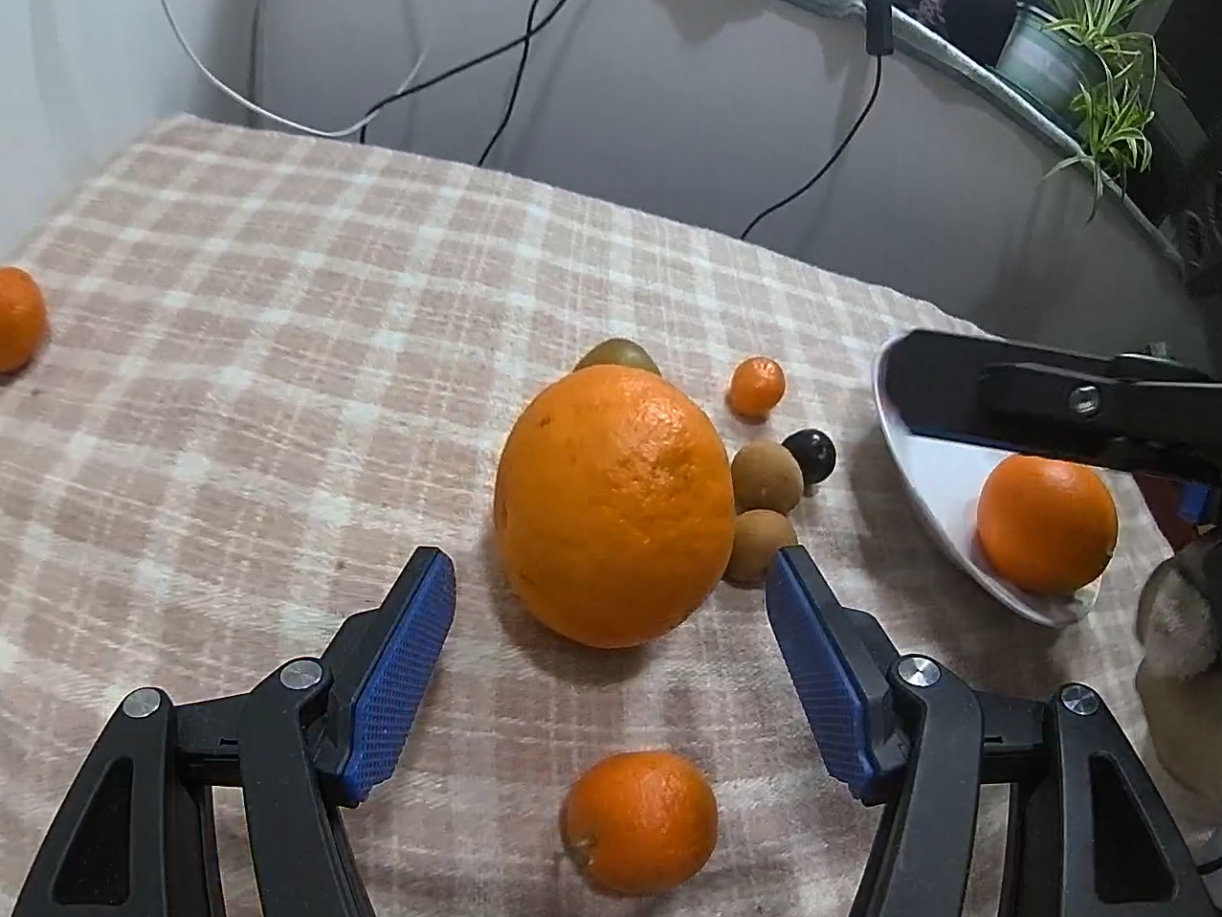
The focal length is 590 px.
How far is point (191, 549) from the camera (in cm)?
13.3
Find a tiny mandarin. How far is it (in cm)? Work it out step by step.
Location: (757, 388)
Edges: (746, 422), (767, 357)
Size in the image = sqrt((767 - 746)**2 + (422 - 357)**2) = 68 px
Physical size ~ 3.0 cm
Depth = focal length * physical size / size in the image = 590 * 3.0 / 68 = 26.0 cm
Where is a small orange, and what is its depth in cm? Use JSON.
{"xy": [640, 820], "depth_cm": 10.5}
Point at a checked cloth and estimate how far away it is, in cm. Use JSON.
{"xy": [241, 362], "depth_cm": 18.2}
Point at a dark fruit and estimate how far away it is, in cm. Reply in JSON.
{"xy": [810, 456], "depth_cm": 22.6}
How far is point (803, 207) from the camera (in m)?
0.521
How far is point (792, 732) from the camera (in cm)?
16.0
